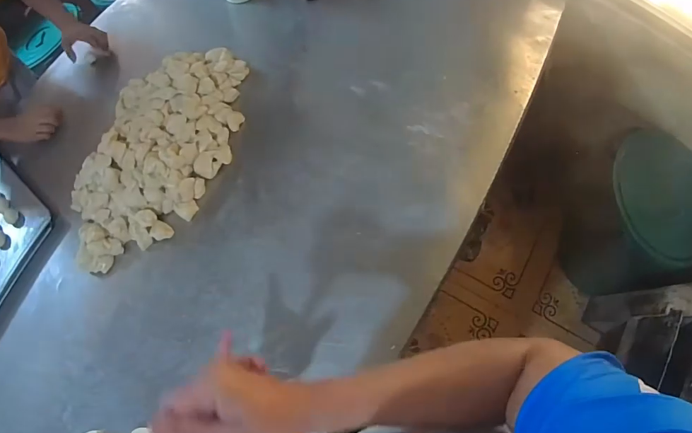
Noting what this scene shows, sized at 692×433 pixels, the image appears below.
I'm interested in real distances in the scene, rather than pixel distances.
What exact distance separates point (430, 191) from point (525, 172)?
31.68 inches

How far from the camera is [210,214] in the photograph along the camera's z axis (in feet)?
2.619

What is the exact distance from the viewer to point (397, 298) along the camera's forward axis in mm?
726

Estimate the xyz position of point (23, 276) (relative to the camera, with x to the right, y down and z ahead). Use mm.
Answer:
(-691, 135, 741)

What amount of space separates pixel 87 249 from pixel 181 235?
19.1 cm

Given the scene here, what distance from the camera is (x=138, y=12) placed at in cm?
106.7

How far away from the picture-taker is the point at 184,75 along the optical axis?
0.809m

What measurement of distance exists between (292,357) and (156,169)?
1.379 ft

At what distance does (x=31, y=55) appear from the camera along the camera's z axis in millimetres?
1500

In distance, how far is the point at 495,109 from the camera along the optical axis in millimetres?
878

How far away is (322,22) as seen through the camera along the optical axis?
0.987m

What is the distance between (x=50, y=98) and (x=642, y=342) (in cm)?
173.3

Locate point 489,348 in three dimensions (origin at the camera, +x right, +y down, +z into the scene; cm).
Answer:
(13.3, 12.1, 37.2)

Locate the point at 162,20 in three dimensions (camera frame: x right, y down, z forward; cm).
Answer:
(-50.8, -54.9, 105.3)

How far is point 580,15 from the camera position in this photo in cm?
106.4

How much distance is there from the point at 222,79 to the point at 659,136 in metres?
1.267

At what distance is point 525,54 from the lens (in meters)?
0.915
